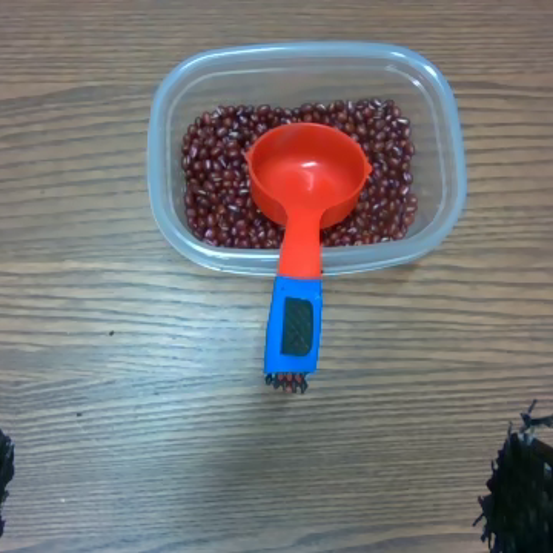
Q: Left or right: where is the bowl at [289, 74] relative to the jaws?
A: right
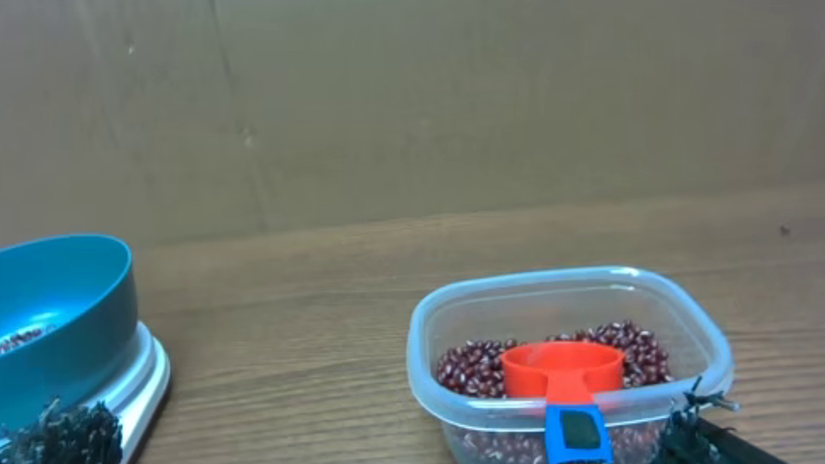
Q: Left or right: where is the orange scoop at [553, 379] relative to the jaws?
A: right
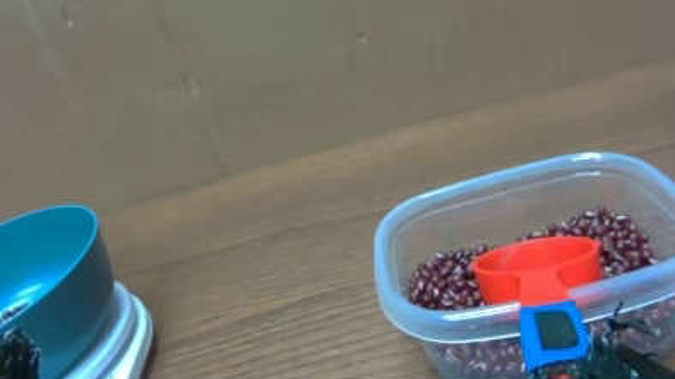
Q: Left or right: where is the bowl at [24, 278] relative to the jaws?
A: left
